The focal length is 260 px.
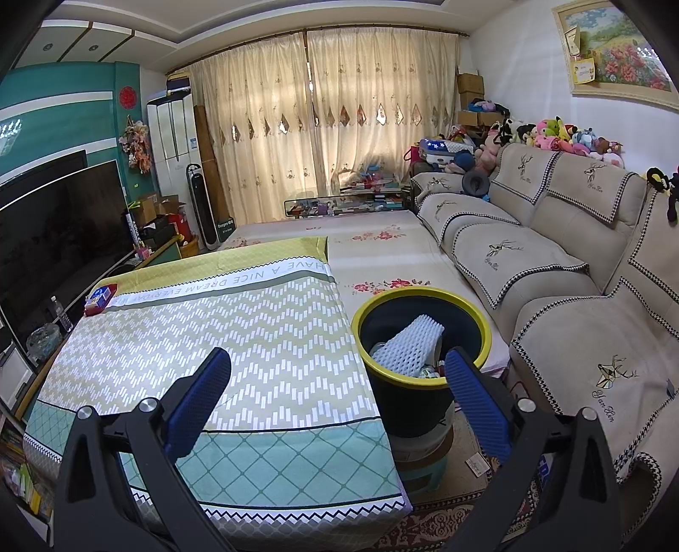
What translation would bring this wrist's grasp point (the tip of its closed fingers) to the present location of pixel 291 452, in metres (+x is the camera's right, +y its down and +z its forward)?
(-0.044, 0.126, 0.074)

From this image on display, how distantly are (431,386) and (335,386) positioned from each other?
0.434 feet

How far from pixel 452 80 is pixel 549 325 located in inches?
111.57

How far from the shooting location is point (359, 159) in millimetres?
2739

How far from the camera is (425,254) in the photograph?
1659 mm

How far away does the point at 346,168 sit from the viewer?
2818 millimetres

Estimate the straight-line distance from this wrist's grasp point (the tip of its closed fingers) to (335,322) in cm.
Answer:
23.3

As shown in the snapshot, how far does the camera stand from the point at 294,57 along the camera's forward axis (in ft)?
6.753

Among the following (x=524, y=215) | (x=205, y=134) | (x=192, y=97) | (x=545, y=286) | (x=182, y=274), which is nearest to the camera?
(x=182, y=274)

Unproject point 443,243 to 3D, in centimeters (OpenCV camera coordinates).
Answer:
(69.0, -23.3, 159.3)

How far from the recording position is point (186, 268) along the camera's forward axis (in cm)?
53.2

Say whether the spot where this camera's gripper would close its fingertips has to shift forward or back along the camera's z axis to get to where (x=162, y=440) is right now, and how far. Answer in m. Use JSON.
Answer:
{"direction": "back", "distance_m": 0.077}

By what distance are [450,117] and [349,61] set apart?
1.270m

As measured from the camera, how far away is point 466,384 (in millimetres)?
85

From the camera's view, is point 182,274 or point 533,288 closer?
point 182,274

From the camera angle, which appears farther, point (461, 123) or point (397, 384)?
point (461, 123)

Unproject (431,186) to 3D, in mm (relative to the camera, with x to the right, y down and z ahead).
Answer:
(770, -758, 1957)

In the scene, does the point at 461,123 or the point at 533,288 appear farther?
the point at 461,123

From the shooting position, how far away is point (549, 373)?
1.778 feet

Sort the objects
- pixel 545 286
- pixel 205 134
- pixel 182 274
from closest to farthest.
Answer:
pixel 182 274 → pixel 545 286 → pixel 205 134

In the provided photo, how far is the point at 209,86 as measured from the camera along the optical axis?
215.7cm

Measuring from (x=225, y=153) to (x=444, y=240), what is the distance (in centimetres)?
255.6

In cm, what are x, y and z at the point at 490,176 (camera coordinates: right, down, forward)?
(131.1, -87.9, 184.1)

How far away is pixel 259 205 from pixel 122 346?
2844 millimetres

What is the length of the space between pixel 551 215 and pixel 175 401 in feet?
5.691

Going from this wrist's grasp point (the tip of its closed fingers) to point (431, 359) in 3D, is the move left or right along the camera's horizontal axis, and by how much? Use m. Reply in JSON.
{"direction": "right", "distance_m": 0.169}

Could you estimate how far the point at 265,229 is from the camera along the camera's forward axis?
2521 mm
